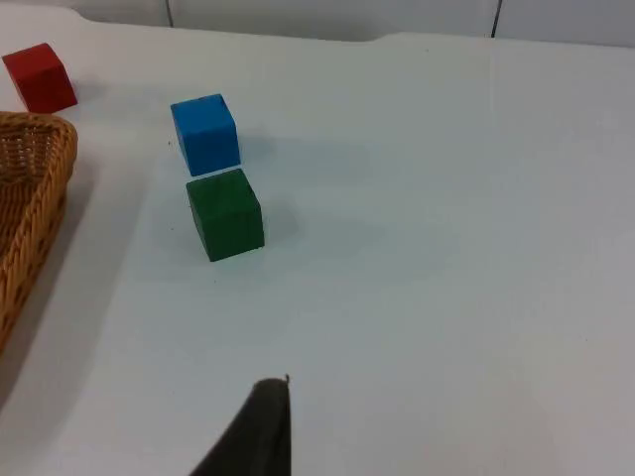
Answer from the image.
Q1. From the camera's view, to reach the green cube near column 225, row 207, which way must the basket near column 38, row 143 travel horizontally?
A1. right

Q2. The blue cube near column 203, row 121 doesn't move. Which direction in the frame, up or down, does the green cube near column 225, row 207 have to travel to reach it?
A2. up

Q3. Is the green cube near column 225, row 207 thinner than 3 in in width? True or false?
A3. True

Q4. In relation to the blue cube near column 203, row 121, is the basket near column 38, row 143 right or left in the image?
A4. left

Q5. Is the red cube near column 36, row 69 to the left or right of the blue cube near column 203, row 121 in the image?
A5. left

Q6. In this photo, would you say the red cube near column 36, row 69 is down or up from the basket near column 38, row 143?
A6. up

